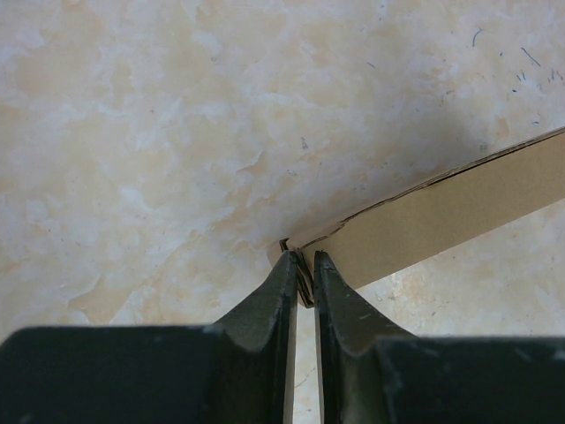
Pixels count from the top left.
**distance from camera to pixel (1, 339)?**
3.5 centimetres

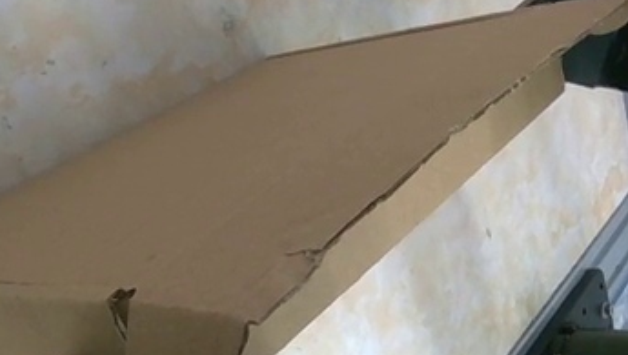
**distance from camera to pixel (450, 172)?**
17.3 centimetres

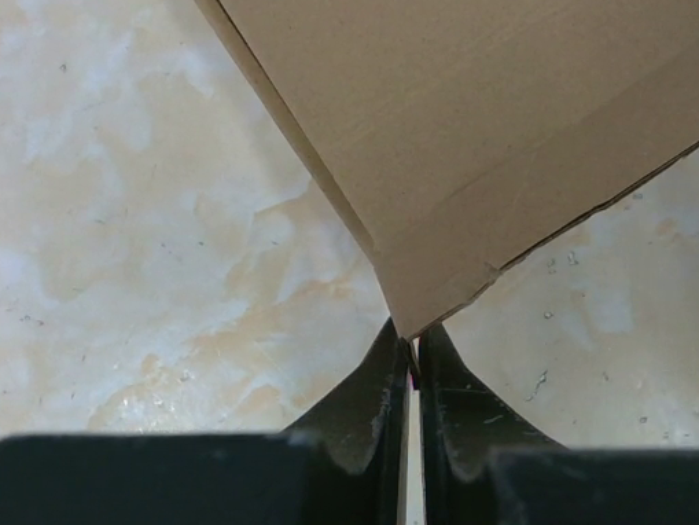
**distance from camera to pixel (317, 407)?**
9.2 centimetres

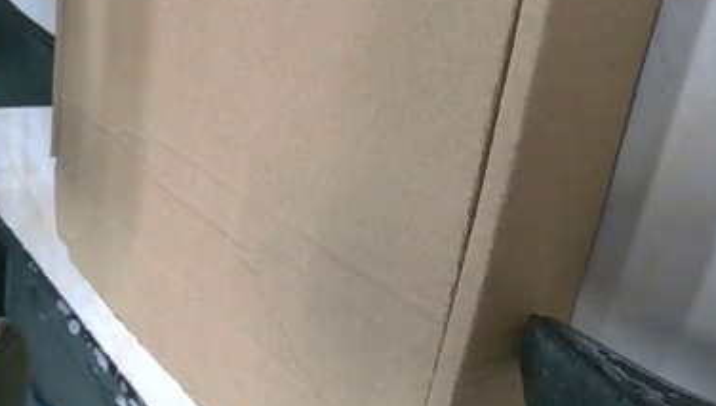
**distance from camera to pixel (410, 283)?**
14.8 centimetres

